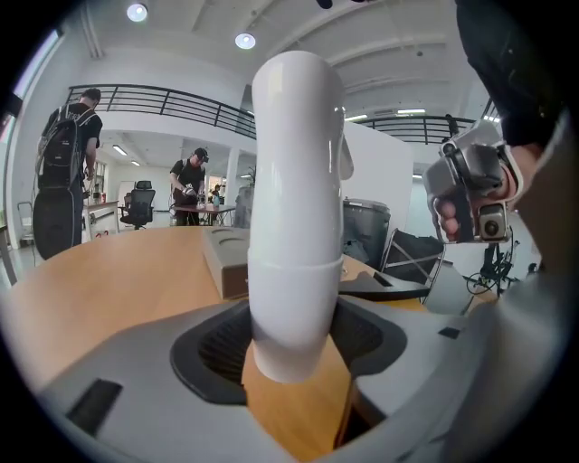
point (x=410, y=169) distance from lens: 1.97 meters
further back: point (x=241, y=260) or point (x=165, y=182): point (x=165, y=182)
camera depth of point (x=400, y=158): 2.07 meters
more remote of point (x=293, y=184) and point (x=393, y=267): point (x=393, y=267)
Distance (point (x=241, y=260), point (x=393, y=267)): 1.83 meters
